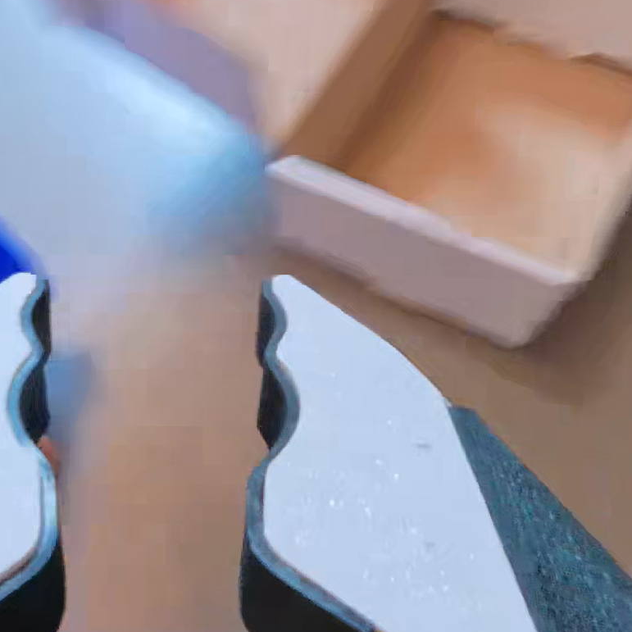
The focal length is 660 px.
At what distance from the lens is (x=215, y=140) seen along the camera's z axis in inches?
12.49

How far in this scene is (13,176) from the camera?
304 mm

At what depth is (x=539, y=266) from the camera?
0.760 ft

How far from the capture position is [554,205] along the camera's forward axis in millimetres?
307

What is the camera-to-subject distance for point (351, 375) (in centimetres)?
10.3

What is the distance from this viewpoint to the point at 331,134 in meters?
0.295

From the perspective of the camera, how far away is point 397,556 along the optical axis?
0.076 meters

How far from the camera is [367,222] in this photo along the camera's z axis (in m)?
0.250

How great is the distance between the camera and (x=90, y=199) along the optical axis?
0.984ft
